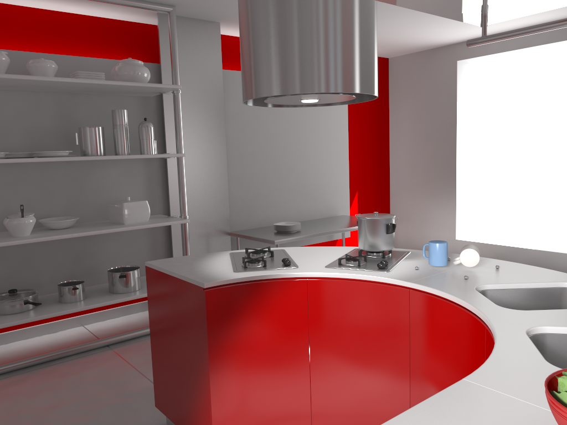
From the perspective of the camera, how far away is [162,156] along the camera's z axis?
3.63 m

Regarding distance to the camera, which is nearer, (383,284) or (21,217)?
(383,284)

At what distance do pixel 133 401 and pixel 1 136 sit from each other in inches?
81.9

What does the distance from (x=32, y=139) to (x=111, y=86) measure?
74 centimetres

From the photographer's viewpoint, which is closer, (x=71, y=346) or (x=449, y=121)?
(x=71, y=346)

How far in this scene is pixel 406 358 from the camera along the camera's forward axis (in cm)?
200

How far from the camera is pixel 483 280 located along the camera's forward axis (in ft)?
6.37

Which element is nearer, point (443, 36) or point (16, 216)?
point (16, 216)

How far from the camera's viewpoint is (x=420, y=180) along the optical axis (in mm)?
6252

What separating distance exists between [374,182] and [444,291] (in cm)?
472

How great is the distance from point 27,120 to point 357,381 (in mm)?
2965

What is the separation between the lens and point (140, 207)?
372 cm

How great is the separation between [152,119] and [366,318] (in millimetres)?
2823

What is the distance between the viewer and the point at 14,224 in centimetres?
316

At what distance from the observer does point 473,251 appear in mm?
2060

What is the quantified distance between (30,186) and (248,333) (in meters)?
2.36

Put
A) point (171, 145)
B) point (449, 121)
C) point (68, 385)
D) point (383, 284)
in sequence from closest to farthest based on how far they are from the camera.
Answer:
point (383, 284)
point (68, 385)
point (171, 145)
point (449, 121)

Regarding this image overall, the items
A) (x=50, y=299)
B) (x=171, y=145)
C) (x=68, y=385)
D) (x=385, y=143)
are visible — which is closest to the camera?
(x=68, y=385)

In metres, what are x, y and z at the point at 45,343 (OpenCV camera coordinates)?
(-1.86, 1.02, 3.82)

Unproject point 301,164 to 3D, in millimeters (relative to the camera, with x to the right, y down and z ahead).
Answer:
(192, -511, 5242)

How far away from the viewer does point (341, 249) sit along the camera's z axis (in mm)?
2658

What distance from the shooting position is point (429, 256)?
214 centimetres

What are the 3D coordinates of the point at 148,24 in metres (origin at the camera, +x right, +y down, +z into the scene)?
(-1.21, -1.68, 4.40)
